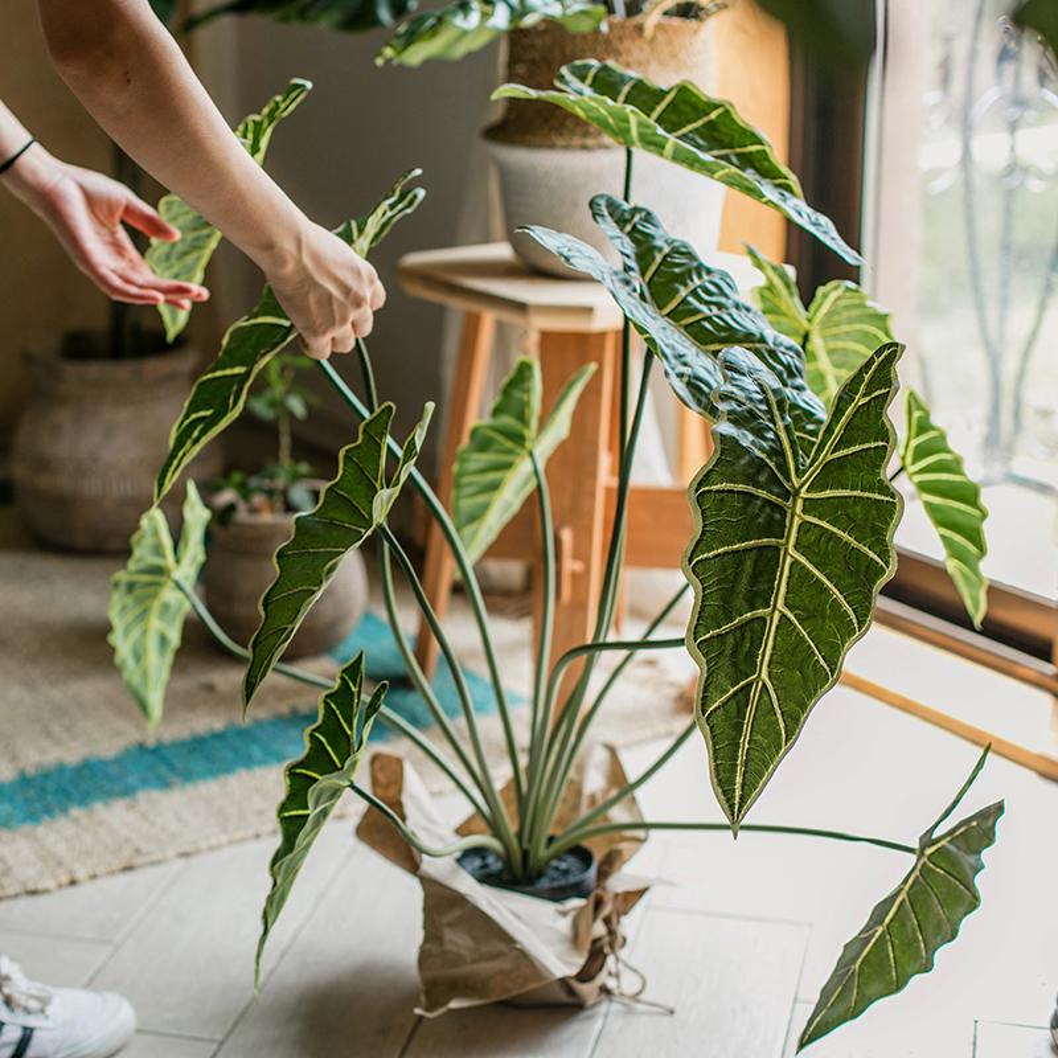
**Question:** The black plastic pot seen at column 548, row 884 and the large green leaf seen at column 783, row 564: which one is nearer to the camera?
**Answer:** large green leaf

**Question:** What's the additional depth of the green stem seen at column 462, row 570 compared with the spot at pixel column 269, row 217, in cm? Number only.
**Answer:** 31

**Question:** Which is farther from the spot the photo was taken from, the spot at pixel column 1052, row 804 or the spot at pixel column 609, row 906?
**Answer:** spot at pixel column 1052, row 804

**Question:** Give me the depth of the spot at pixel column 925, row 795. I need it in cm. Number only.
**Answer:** 266

